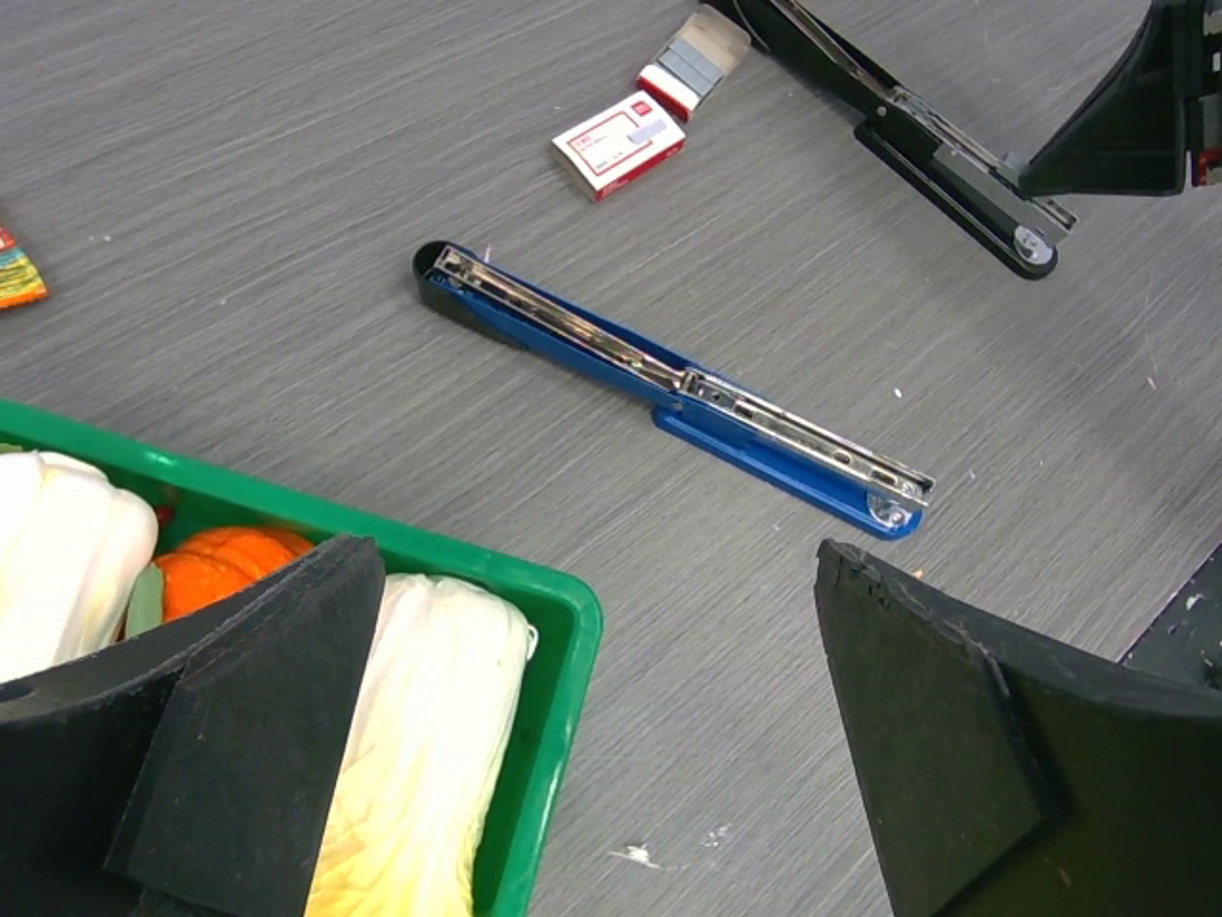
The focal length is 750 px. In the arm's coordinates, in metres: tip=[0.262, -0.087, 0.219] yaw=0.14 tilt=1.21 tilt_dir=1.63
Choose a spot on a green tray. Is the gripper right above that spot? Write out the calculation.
Green tray: at (205, 495)
Going straight down, the gripper lands at: (524, 629)
Offset right in the image: about -0.118 m
Offset up in the image: about 0.045 m
Image right, in the arm's axes = (cos(yaw), sin(yaw)) = (cos(0.14), sin(0.14)) = (0.990, 0.140)
Image up, in the arm's axes = (-sin(yaw), cos(yaw)) = (-0.140, 0.990)
Move = offset right * image right + offset up * image up = -0.118 * (0.990, 0.140) + 0.045 * (-0.140, 0.990) = (-0.123, 0.028) m
Goal = tip + move = (0.262, -0.087) + (-0.123, 0.028) = (0.139, -0.059) m
Length of the move = sqrt((-0.123)^2 + 0.028^2) = 0.126 m
Lined up (within 0.02 m)? 0.126 >= 0.02, so no
